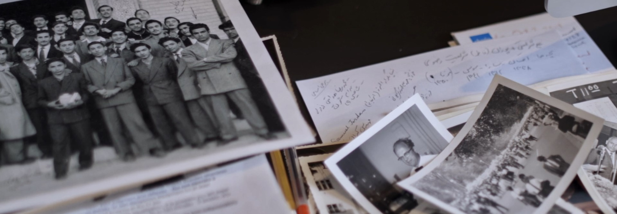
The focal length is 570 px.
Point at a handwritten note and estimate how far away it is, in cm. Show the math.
Position in the image: (430, 80)
Endpoints: (309, 107), (568, 48)
Span in the image = √((568 − 309)² + (107 − 48)²) = 266 px
Real span ≈ 21.0 cm
Depth = focal length × real span / span in the image = 570 × 21.0 / 266 = 45.0 cm
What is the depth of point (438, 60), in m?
0.470
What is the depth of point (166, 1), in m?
0.374
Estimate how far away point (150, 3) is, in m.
0.371
